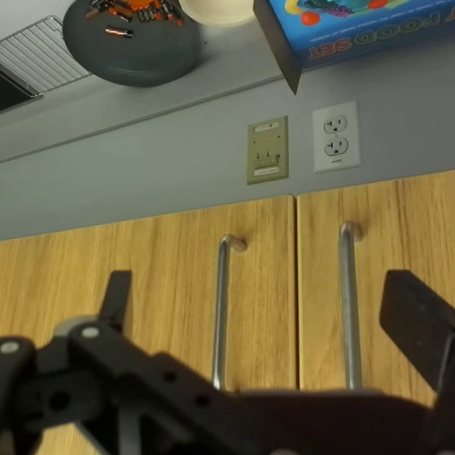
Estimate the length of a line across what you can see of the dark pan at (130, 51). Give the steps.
True span ≈ 26.0 cm
Edge pixels: (64, 36), (199, 55)
Span in pixels = √((199 − 64)² + (55 − 36)²) = 136 px
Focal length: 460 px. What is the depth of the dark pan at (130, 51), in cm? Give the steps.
Distance from the camera = focal length × true span ÷ span in pixels = 460 × 26.0 ÷ 136 = 87.9 cm
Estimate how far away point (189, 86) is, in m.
0.940
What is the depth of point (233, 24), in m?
0.798
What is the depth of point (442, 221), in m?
0.268
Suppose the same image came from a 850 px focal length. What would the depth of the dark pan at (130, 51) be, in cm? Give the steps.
Distance from the camera = focal length × true span ÷ span in pixels = 850 × 26.0 ÷ 136 = 162.5 cm
